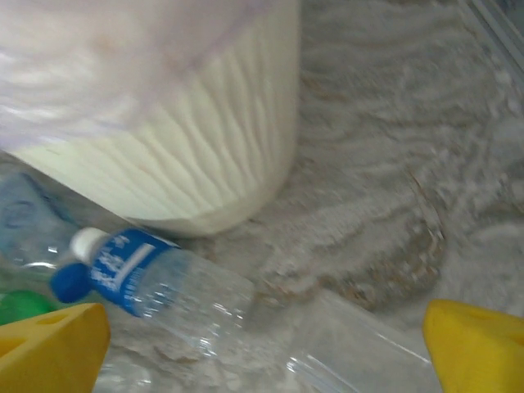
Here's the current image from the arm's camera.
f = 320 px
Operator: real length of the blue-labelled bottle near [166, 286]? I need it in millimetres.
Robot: 164 millimetres
